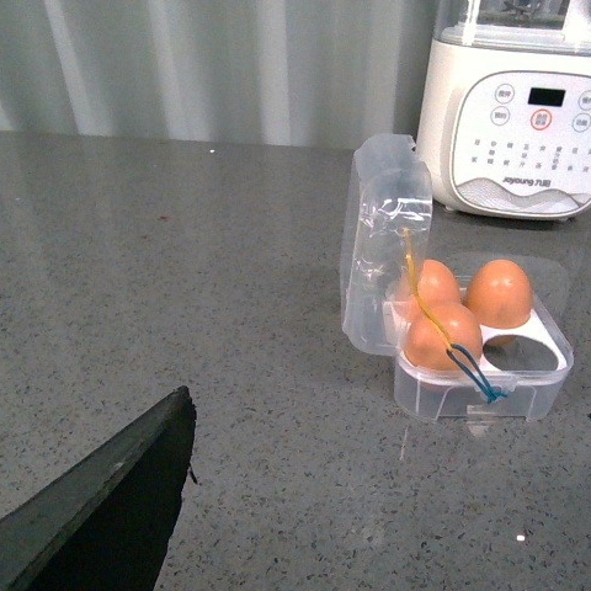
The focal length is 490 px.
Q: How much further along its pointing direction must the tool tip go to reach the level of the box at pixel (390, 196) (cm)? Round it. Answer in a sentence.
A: Measured along the approach axis, the fingertips are short of the box at pixel (390, 196) by 13 cm.
